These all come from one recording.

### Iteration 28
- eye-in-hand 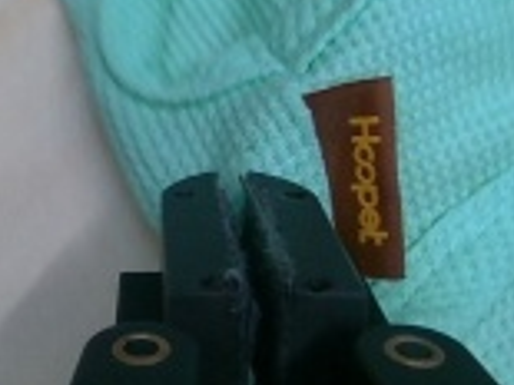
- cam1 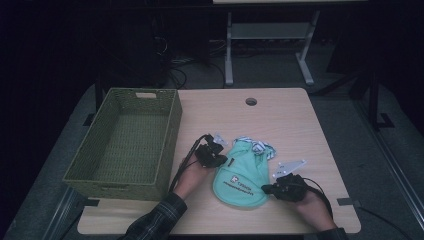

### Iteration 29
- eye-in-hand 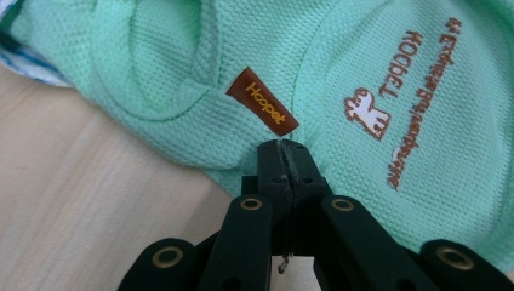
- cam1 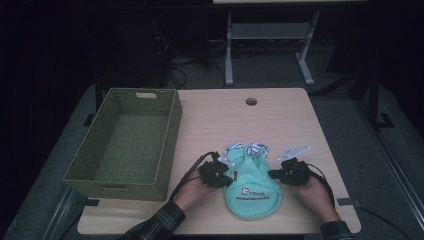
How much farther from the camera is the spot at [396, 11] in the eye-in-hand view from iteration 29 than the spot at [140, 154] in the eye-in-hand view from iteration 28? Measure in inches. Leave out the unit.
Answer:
1.3
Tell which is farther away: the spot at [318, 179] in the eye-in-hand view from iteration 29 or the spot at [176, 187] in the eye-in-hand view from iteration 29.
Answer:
spot at [176, 187] in the eye-in-hand view from iteration 29
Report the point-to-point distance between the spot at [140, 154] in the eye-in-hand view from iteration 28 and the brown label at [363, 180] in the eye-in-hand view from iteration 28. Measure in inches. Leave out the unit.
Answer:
1.3
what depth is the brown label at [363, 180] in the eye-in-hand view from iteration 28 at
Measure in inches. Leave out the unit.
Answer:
4.1
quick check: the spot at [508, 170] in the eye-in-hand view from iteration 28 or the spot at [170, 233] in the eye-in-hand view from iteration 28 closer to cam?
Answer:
spot at [170, 233] in the eye-in-hand view from iteration 28
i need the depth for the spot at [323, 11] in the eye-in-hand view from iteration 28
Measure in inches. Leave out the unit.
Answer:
4.5
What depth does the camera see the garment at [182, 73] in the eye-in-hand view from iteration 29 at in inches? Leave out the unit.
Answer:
4.0
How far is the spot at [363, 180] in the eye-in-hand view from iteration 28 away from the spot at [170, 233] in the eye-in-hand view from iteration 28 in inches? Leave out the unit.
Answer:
1.3
